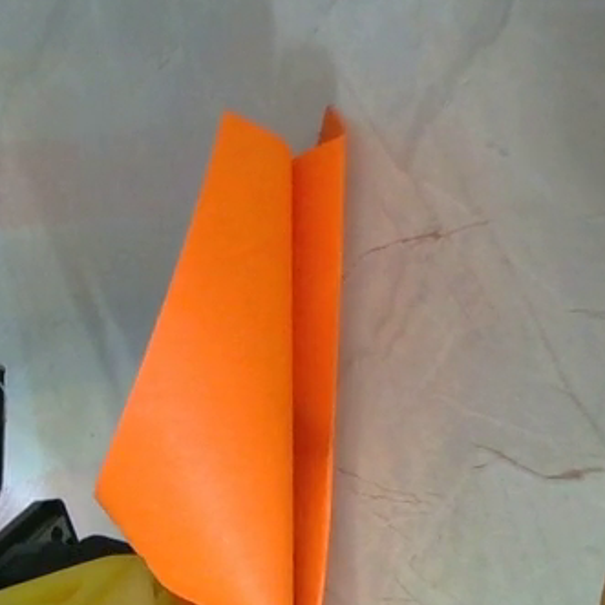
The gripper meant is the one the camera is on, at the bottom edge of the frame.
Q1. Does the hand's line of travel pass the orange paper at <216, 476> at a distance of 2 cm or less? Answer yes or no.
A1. No.

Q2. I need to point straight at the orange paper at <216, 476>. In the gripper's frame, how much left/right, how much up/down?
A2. 3.5 cm left and 3.0 cm down.

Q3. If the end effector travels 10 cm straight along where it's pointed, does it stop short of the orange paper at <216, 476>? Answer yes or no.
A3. No.

